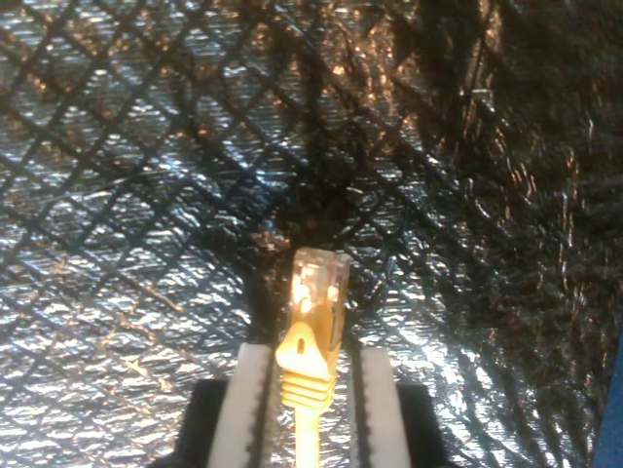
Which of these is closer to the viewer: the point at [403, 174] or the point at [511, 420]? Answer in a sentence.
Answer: The point at [403, 174] is the nearer one.
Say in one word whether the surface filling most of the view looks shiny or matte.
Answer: Shiny
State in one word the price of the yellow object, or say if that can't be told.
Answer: Unknown
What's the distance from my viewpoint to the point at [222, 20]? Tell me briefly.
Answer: Maybe 0.109 m.
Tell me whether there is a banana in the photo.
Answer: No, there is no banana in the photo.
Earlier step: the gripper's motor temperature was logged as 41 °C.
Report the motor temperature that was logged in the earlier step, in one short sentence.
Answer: The logged motor temperature was 41 °C.
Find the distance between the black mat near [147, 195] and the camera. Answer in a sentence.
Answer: Its depth is about 0.121 m.
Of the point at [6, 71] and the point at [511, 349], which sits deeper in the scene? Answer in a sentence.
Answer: The point at [511, 349], it's more distant.
